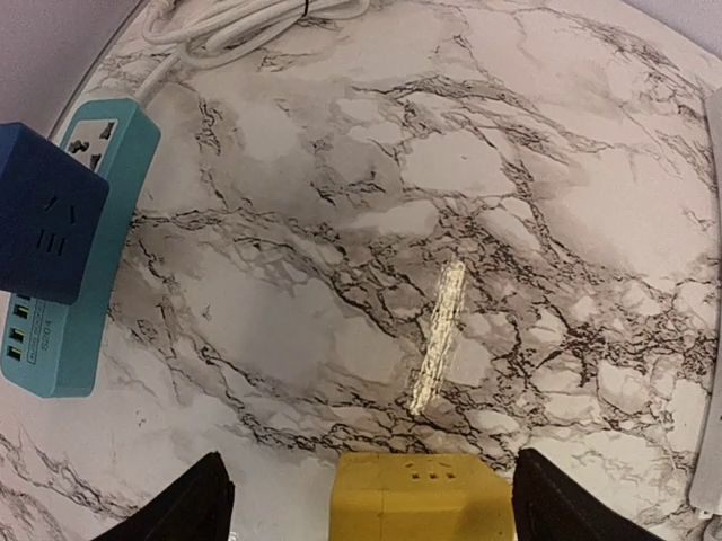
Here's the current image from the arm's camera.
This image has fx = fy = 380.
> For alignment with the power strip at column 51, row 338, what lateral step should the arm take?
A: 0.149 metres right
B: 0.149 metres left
B
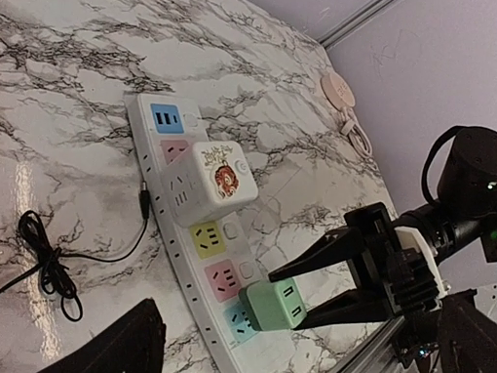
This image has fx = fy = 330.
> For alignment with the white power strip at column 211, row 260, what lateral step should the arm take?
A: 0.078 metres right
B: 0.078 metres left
B
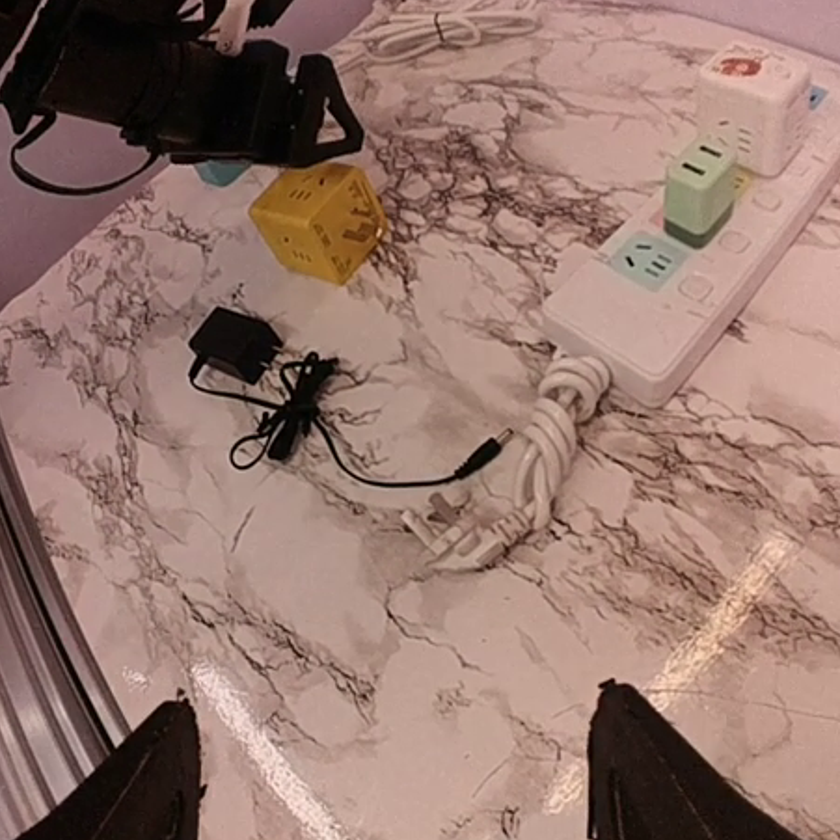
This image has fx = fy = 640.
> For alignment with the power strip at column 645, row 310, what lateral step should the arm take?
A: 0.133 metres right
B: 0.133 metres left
A
